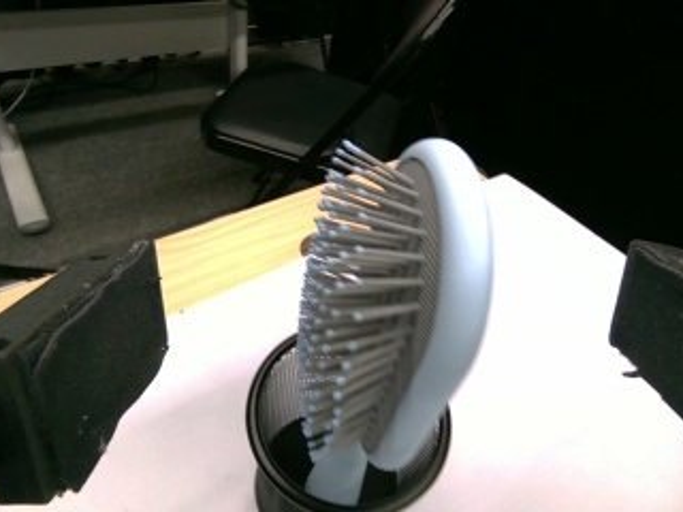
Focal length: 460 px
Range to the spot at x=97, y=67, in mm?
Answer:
1828 millimeters
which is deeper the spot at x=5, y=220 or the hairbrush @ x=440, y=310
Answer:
The spot at x=5, y=220
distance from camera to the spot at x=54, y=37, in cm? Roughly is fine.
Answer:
128 centimeters
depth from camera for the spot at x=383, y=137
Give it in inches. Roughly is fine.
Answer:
40 inches
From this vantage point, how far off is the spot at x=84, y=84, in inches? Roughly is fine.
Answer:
68 inches
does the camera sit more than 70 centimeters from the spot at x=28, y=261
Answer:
Yes
